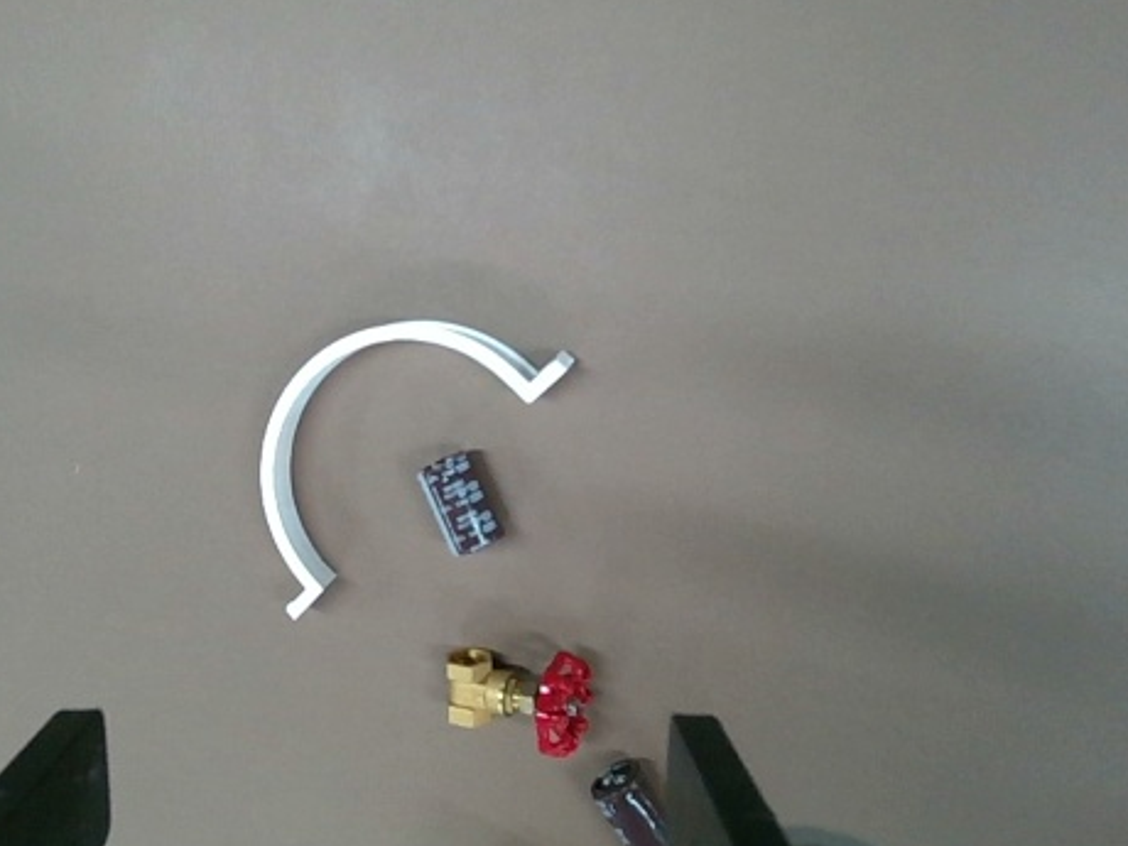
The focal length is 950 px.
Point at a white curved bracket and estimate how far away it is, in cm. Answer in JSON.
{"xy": [528, 383], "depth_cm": 45.5}
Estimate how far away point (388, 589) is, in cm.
51.4
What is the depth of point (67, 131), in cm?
51.4
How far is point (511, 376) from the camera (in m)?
0.456
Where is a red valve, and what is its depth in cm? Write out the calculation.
Position in the image: (567, 680)
Edges: (564, 653), (564, 756)
Size in the image = 756 - 653 = 103 px
Actual size ≈ 4.9 cm
Depth = focal length × actual size / size in the image = 950 × 4.9 / 103 = 45.2 cm
